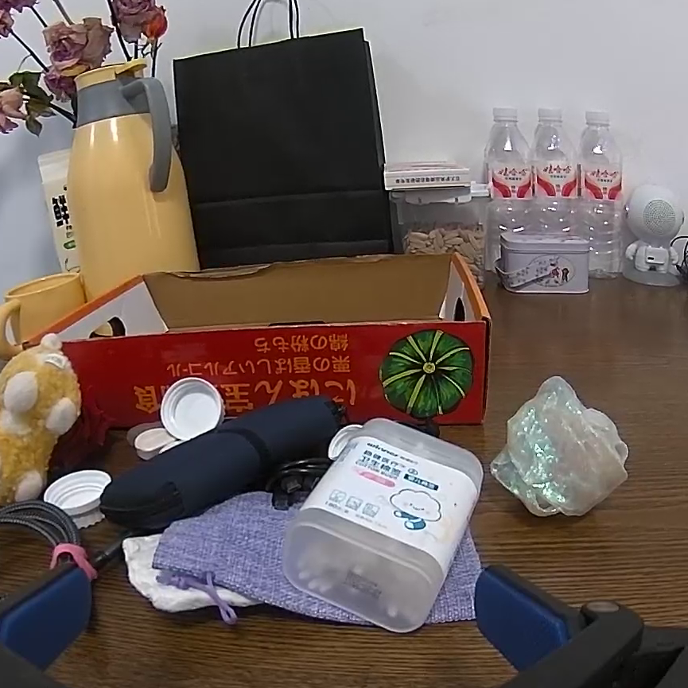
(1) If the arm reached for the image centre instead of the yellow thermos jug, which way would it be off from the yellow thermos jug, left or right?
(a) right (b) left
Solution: a
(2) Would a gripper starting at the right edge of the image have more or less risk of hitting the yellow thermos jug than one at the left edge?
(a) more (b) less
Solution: b
